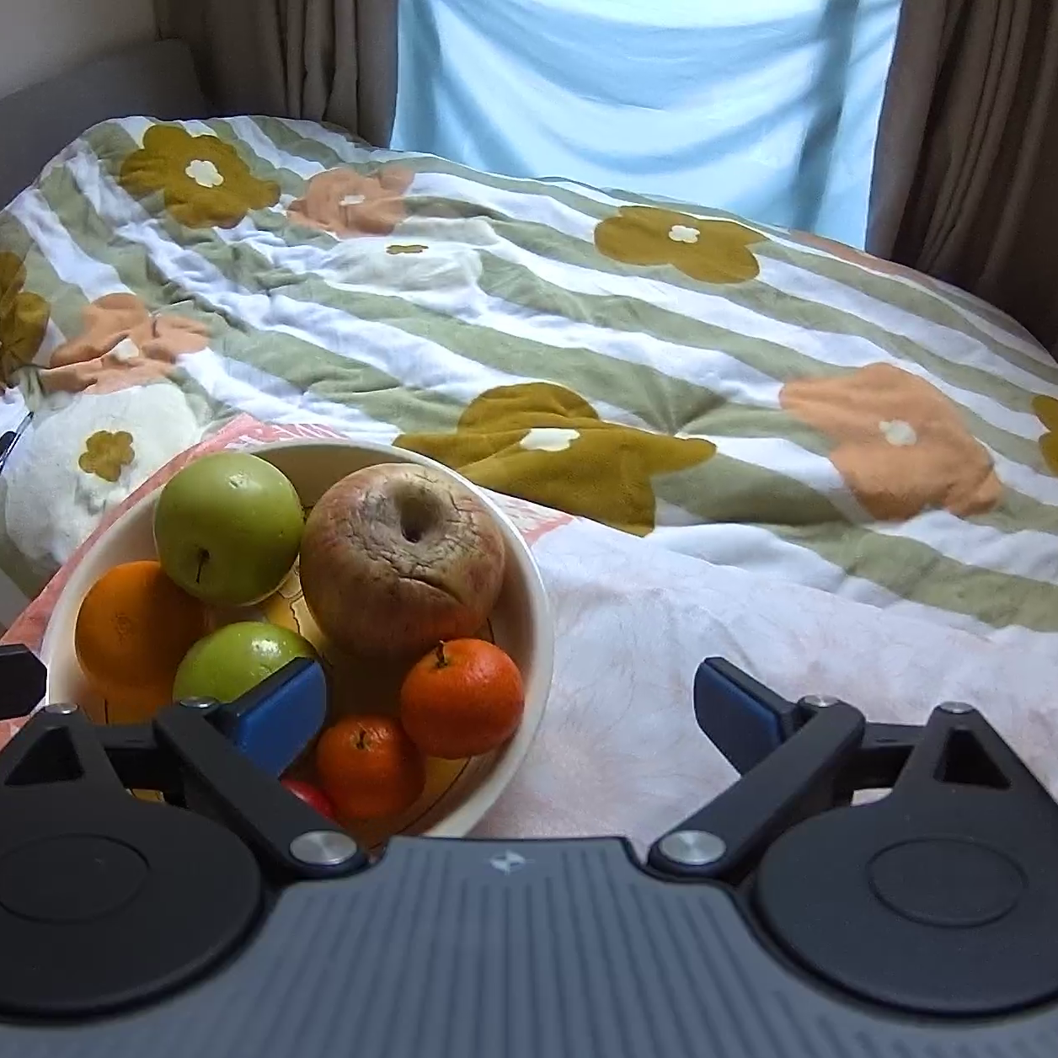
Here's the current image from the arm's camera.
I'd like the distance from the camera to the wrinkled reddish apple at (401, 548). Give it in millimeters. 198 millimeters
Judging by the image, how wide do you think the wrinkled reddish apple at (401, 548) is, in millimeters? 69 millimeters
